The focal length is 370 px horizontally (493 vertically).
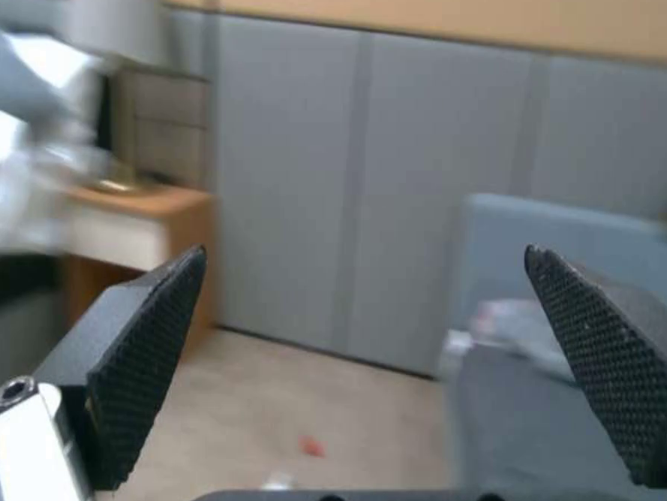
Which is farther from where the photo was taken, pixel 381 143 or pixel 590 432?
pixel 381 143

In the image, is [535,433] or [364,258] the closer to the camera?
[535,433]

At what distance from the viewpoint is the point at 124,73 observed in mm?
1293

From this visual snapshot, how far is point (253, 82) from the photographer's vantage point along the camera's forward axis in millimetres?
1361

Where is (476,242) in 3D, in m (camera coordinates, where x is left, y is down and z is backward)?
(-0.463, -0.021, -1.176)

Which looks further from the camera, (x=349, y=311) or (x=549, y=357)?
(x=349, y=311)

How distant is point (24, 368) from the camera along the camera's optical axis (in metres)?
1.12

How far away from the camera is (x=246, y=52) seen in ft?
4.39

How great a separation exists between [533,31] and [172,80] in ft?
4.25

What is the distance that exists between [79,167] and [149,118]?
331 millimetres

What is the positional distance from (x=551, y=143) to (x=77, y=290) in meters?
1.67

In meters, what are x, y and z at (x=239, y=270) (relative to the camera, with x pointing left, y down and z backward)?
(0.399, 0.061, -1.565)

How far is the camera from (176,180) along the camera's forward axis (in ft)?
5.01

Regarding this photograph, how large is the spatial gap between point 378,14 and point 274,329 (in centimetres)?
102.1

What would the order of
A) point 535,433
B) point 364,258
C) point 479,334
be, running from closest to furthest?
point 535,433, point 479,334, point 364,258

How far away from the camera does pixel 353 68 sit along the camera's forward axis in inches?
50.48

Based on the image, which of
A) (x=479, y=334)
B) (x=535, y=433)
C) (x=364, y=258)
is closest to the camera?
(x=535, y=433)

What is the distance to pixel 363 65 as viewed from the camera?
4.176 ft

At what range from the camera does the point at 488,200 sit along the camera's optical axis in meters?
1.19

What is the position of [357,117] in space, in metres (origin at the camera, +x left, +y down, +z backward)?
(-0.087, -0.361, -1.317)

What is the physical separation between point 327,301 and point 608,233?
0.97 m

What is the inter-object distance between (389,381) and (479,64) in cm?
91.3

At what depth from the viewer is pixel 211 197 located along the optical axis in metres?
1.49
